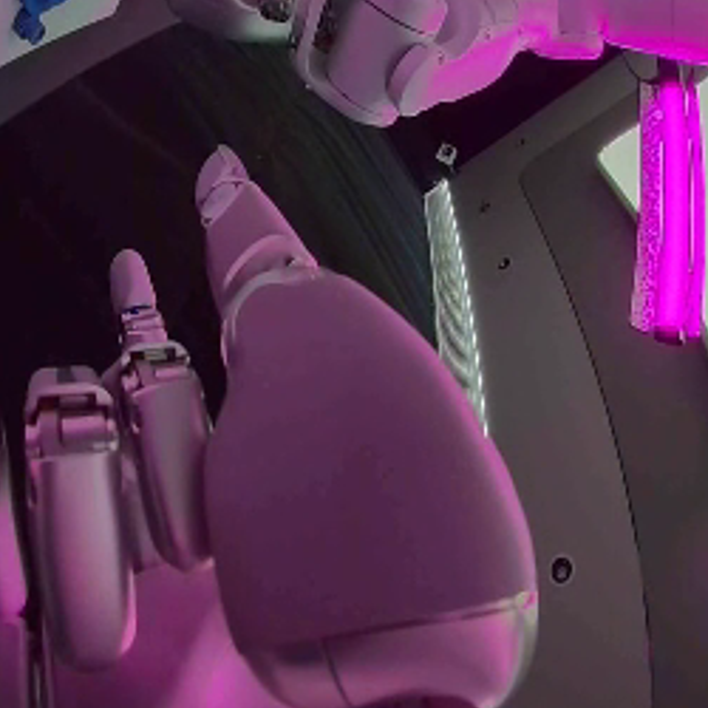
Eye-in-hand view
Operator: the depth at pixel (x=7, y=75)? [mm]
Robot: 210
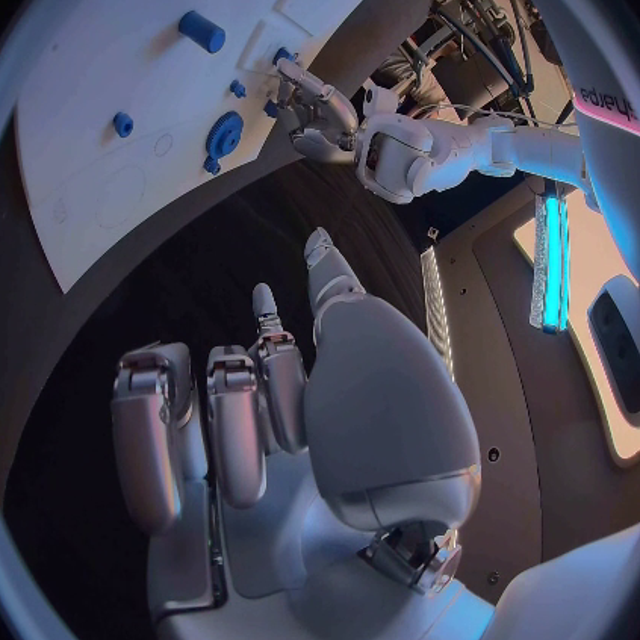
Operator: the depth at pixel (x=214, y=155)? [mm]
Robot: 222
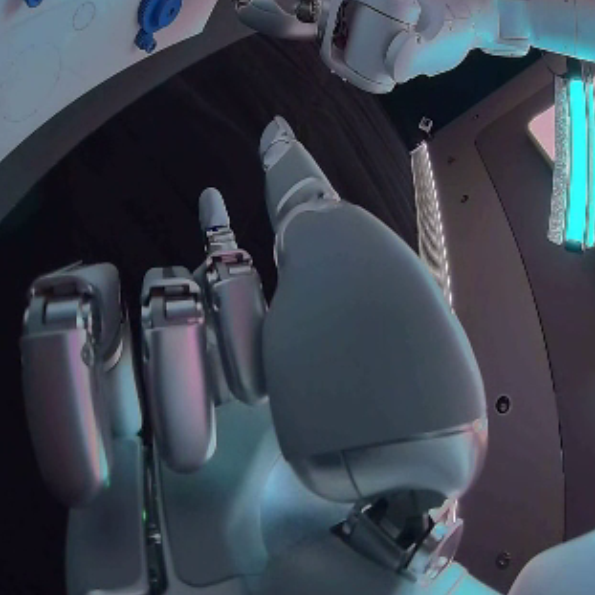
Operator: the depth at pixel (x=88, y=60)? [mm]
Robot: 151
